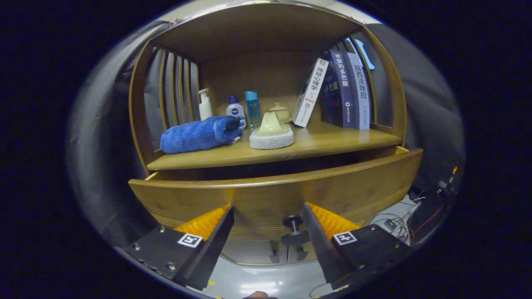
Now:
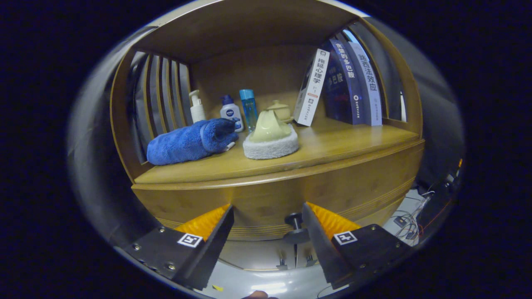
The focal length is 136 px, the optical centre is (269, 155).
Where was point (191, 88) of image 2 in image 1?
[200, 86]
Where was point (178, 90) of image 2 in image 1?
[189, 87]
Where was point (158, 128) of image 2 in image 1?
[170, 121]
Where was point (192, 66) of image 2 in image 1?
[201, 66]
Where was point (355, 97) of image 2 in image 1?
[347, 104]
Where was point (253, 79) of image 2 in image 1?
[258, 82]
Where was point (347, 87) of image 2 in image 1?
[340, 94]
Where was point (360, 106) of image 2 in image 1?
[351, 111]
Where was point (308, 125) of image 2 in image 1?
[304, 126]
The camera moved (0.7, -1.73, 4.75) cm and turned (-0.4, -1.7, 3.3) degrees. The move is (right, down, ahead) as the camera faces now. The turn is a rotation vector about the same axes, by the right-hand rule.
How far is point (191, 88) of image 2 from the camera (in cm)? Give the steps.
Match in image 1: (200, 86)
Lens distortion: too large to triangulate
Depth ~ 39.0 cm
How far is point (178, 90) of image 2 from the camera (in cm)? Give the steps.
Match in image 1: (189, 87)
Lens distortion: too large to triangulate
Depth ~ 32.4 cm
